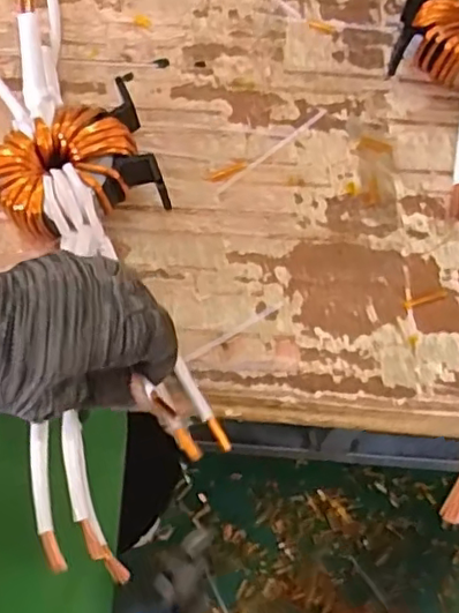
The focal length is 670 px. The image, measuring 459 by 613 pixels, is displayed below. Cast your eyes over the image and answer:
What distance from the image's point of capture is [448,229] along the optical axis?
0.475m

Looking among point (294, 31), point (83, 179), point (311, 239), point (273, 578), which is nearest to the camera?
point (83, 179)

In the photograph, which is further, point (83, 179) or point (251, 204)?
point (251, 204)

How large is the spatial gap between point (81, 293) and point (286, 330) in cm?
15.4

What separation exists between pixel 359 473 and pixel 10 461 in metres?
0.735

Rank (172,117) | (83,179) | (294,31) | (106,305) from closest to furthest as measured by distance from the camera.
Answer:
(106,305), (83,179), (172,117), (294,31)

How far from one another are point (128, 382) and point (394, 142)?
292mm

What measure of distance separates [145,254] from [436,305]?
0.188 m

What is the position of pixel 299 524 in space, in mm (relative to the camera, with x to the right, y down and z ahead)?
(106, 337, 1067)

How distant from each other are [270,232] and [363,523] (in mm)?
754

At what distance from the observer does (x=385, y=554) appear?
41.98 inches

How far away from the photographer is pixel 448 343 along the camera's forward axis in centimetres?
43.1

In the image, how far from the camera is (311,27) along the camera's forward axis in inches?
22.36

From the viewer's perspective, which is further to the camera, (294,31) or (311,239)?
(294,31)

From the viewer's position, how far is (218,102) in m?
0.516

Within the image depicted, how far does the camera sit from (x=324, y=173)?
49.1 centimetres

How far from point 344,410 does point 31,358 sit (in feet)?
0.646

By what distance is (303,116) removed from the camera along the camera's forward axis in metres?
0.514

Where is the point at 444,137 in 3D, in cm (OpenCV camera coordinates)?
(15.7, -12.4, 51.6)

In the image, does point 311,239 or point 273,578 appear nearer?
point 311,239

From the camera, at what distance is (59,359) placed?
0.306 meters

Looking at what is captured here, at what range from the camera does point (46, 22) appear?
1.791ft

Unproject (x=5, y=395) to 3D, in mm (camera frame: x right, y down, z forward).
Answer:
(-106, 42, 310)
